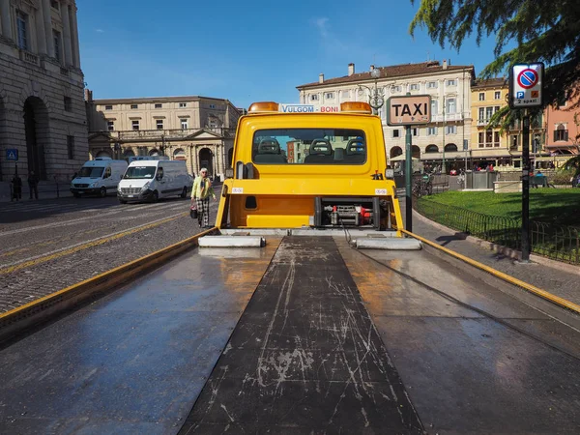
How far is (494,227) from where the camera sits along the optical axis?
10.0 meters

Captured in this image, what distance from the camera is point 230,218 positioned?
218 inches

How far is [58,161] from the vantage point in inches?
1613

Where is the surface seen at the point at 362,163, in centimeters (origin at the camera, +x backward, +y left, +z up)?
(-557, -100, 74)

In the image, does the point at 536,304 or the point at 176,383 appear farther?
the point at 536,304

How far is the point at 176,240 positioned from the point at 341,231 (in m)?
6.61

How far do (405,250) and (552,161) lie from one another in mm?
43619

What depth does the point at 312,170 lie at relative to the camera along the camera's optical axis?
18.2ft

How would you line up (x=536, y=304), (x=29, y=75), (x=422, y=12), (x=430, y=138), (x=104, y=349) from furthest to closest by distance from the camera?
1. (x=430, y=138)
2. (x=29, y=75)
3. (x=422, y=12)
4. (x=536, y=304)
5. (x=104, y=349)

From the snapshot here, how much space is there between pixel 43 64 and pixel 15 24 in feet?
13.4

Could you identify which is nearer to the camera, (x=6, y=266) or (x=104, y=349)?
(x=104, y=349)

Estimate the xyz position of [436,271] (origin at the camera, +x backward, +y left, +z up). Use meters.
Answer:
(-3.50, -1.26, -0.46)

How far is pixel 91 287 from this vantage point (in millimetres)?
2879

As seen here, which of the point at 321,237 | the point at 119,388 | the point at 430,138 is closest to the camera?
the point at 119,388

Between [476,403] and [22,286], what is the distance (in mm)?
6181

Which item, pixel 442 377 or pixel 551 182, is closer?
pixel 442 377

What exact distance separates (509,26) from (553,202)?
32.9ft

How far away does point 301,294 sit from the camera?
9.41 feet

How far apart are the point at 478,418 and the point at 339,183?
11.7ft

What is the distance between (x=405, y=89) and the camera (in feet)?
231

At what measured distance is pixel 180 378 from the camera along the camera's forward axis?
1798 millimetres

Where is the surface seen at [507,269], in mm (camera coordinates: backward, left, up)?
(-7039, -3758, -896)

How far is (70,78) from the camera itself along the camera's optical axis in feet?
142
